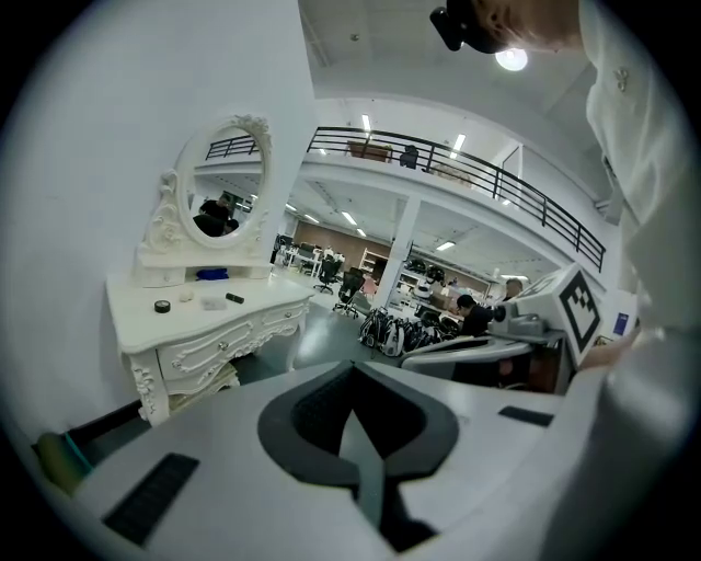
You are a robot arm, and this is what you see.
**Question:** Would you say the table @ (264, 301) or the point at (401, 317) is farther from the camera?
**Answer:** point at (401, 317)

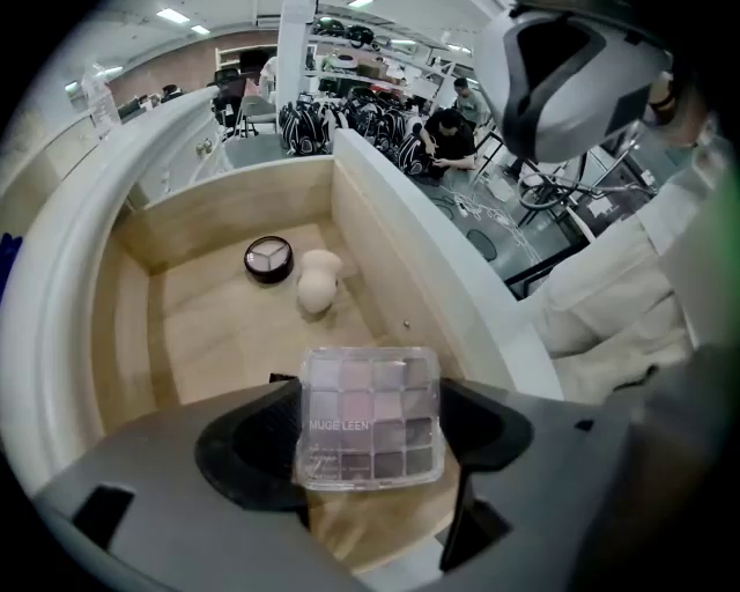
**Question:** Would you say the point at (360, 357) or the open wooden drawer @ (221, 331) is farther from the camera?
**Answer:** open wooden drawer @ (221, 331)

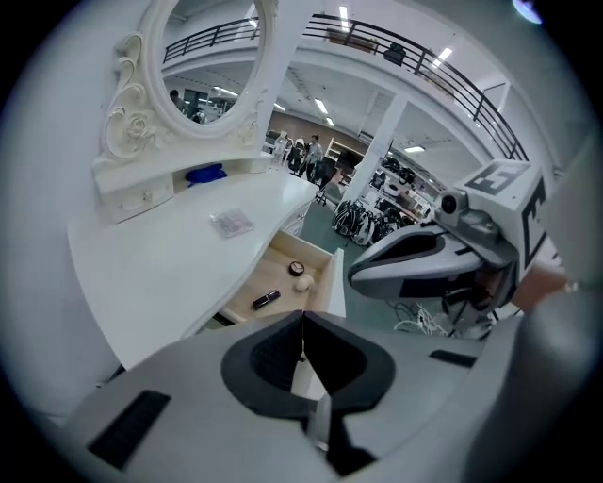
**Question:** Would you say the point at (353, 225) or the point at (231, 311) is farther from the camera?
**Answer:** point at (353, 225)

